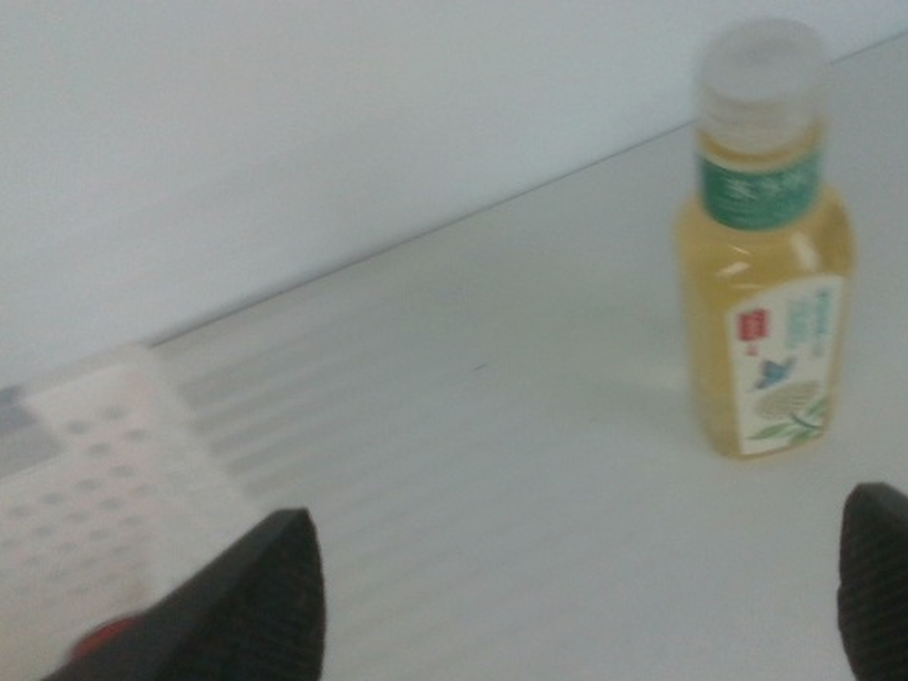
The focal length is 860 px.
Suppose a grasp at the current spot misses the dustbin. Seen from the camera, which side of the dustbin did the empty grasp land on, right or left? Format: JSON
=> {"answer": "right"}
Nudge the dustbin a little leftward in the picture: are the yellow bottle @ 763,265 and the dustbin then further apart or closer together? Format: JSON
=> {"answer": "further apart"}
In a NumPy image array indexed as img[row, col] with row 0 at the top, is the row index of the dustbin larger than that of the yellow bottle @ 763,265? Format: JSON
=> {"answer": "yes"}
Sliding a ruler held flat across the picture from its top edge downward, which of the yellow bottle @ 763,265 or the dustbin does the ruler reach first? Format: JSON
=> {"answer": "the yellow bottle"}
